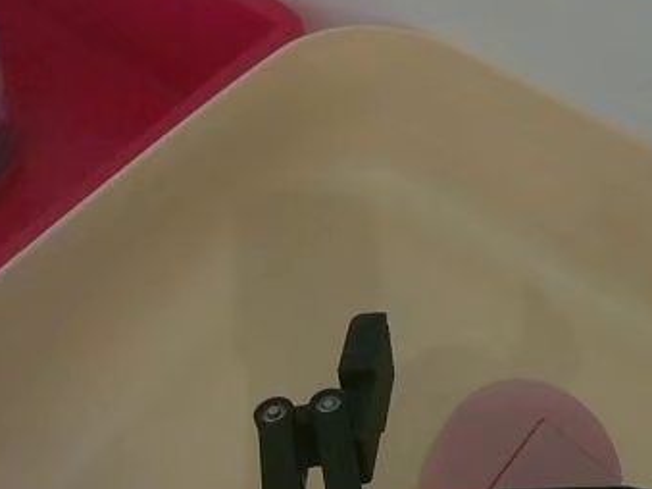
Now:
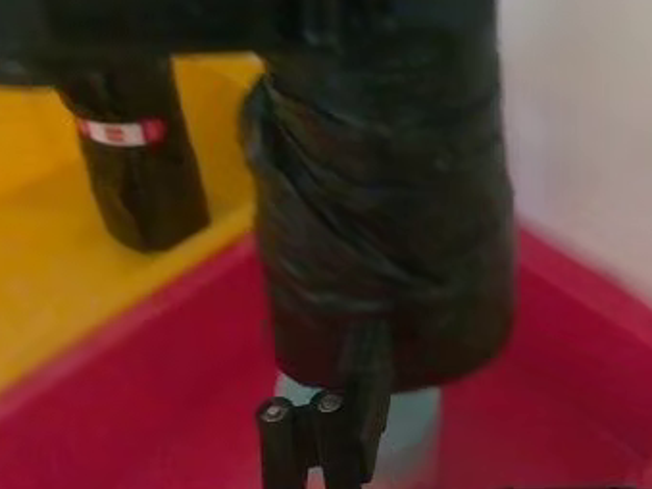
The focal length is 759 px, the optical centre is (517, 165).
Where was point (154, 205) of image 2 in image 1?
out of view
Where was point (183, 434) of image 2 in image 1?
out of view
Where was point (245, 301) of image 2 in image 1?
out of view
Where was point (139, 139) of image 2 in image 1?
out of view
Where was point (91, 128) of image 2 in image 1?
out of view
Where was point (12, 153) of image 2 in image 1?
out of view
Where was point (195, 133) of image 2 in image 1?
out of view
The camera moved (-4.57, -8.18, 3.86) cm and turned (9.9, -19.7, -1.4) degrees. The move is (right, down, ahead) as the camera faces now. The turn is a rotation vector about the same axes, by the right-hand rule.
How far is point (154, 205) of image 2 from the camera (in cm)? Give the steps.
Same point in image 1: out of view, so can't triangulate
Depth by eye ≈ 34.6 cm
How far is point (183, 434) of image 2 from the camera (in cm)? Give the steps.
Same point in image 1: out of view, so can't triangulate
Depth by eye ≈ 29.7 cm
